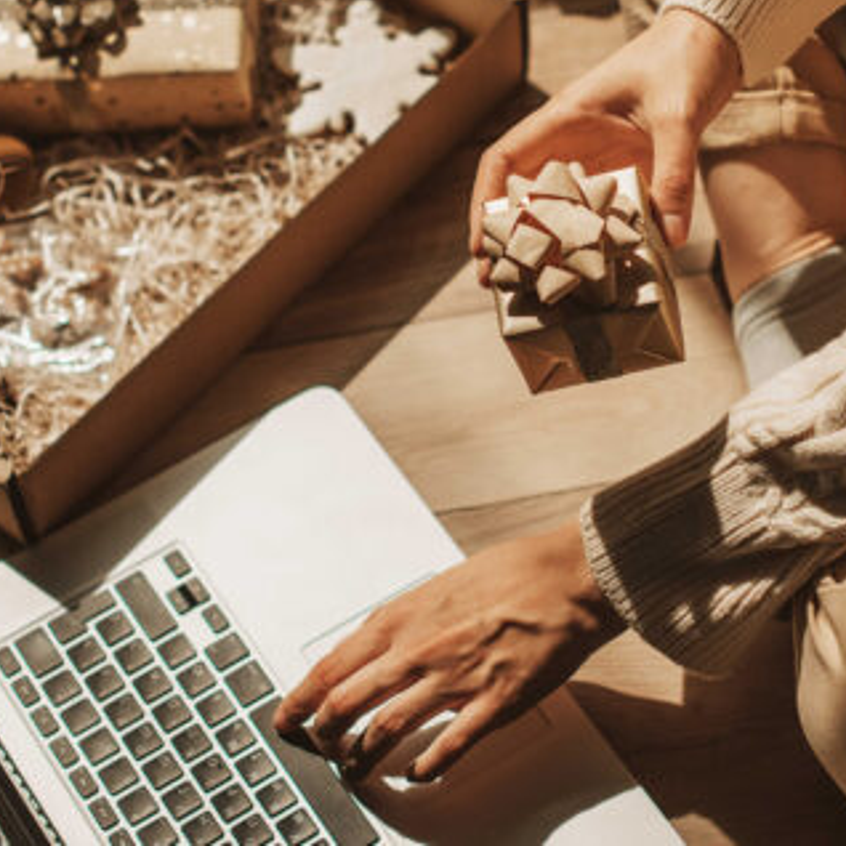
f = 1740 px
Prompt: The knitted cuff at <693, 554> width? [mm] Answer in a sentence.
Response: In reality, the knitted cuff at <693, 554> is 88 mm wide.

Prompt: How much is the width of the white ornament at <360, 73>? [mm] Answer in a sentence.
Response: Measured across, the white ornament at <360, 73> comes to 106 mm.

Prompt: please estimate depth for the knitted cuff at <693, 554>
[mm] Answer in a sentence.
Response: As far as I can tell, the knitted cuff at <693, 554> is 776 mm from the camera.

Prompt: Report the depth value at the white ornament at <360, 73>. [mm] Answer in a sentence.
Response: The distance from the camera to the white ornament at <360, 73> comes out to 1043 mm.

Prompt: Estimate the paper ribbon bow at <567, 238>'s real width, not how big it looks in the image. [mm] Answer in a sentence.
Response: To fit around the paper ribbon bow at <567, 238>, the fingers should spread 70 mm.

